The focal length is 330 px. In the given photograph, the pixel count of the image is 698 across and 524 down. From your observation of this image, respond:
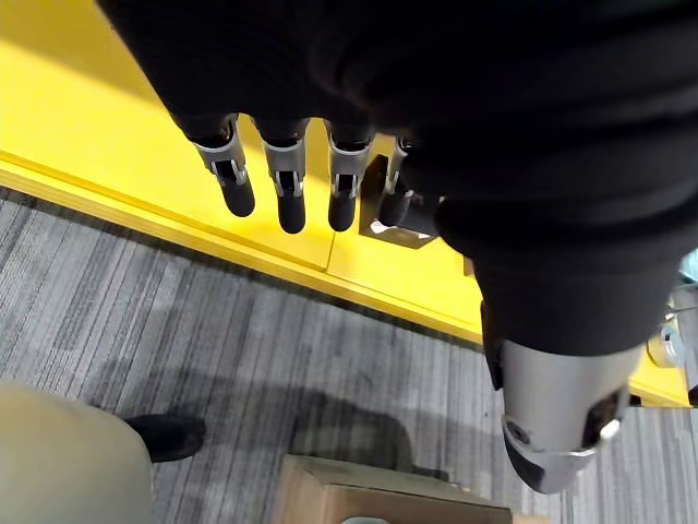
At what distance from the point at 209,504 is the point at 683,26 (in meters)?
0.747

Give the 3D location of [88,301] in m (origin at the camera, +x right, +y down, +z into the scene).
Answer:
(-0.462, 0.050, 0.576)

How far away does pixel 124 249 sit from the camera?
61.3 centimetres

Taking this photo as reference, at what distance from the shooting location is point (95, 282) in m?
0.585

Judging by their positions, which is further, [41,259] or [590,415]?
[41,259]

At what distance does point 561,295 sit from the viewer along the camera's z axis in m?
0.067

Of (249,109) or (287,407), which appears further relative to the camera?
(287,407)

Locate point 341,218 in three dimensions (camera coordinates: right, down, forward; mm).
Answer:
(-9, -33, 200)

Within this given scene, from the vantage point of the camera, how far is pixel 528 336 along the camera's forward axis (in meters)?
0.082

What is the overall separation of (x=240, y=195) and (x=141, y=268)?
574 millimetres

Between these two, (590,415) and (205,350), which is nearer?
(590,415)

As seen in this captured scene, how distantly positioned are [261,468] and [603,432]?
635 mm

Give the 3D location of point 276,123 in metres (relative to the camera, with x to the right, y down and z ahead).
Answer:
(-0.025, -0.047, 0.104)

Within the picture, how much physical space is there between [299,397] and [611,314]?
66.8cm

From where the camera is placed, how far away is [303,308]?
27.94 inches

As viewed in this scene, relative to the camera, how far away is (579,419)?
0.397 ft

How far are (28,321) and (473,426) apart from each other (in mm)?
912

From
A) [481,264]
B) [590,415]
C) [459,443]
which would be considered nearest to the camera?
[481,264]

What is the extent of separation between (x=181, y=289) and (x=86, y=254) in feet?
0.537

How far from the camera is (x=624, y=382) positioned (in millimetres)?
99

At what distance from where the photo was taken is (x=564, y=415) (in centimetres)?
12.2

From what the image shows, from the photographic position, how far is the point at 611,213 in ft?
0.173

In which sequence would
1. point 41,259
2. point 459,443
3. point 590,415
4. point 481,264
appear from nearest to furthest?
point 481,264, point 590,415, point 41,259, point 459,443
